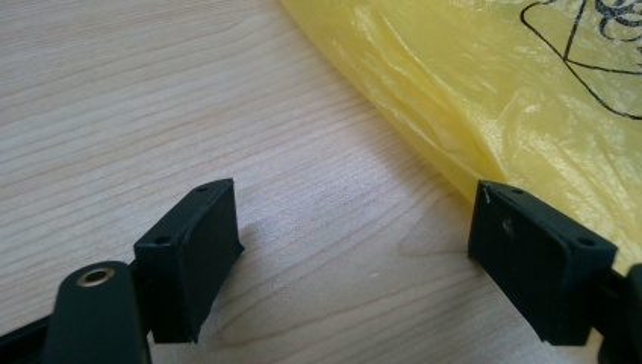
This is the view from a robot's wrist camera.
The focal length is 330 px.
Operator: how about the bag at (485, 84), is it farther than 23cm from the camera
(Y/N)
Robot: N.
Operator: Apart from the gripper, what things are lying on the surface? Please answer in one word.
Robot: Bag
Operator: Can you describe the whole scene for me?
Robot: A thin yellow plastic bag with black printed markings lies on a light wood-grain surface, filling the upper right of the view. Two black gripper fingers reach in from the lower left and lower right, with bare surface between them.
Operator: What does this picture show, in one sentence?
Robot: It shows a black two-fingered gripper over a pale wood-grain surface, with a yellow plastic bag lying at the upper right.
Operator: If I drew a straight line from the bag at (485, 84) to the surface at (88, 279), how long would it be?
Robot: 13.6cm.
